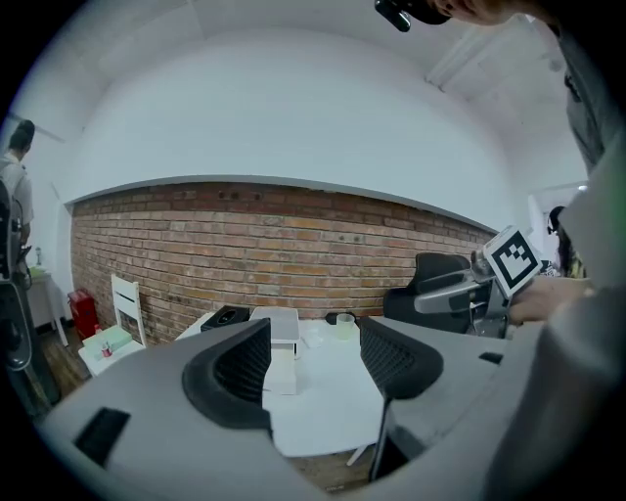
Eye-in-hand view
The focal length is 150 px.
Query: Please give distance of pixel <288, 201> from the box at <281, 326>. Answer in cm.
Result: Just about 56.8 centimeters.
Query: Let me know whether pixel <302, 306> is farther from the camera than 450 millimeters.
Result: yes
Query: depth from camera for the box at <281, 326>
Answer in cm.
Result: Close to 51.6 centimeters.
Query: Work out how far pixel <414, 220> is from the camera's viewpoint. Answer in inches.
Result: 32.3 inches from the camera.
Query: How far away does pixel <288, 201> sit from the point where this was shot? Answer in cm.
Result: Depth: 70.6 centimeters.
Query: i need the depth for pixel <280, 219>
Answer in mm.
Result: Estimated at 703 millimeters.
